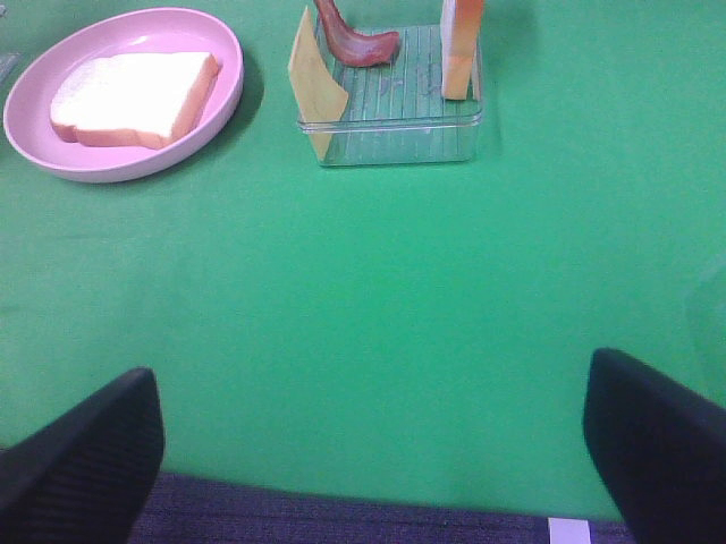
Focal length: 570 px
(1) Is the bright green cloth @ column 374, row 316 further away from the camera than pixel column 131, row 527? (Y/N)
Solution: Y
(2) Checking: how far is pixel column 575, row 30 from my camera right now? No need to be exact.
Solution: 50 cm
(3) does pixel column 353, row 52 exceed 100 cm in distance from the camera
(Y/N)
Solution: N
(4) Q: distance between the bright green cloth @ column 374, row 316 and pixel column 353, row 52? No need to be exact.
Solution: 26 cm
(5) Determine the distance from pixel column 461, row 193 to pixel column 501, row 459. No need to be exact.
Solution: 19 cm
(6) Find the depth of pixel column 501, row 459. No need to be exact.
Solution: 31 cm
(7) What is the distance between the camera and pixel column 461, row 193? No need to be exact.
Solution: 42 cm
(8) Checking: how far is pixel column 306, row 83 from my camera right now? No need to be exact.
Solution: 42 cm
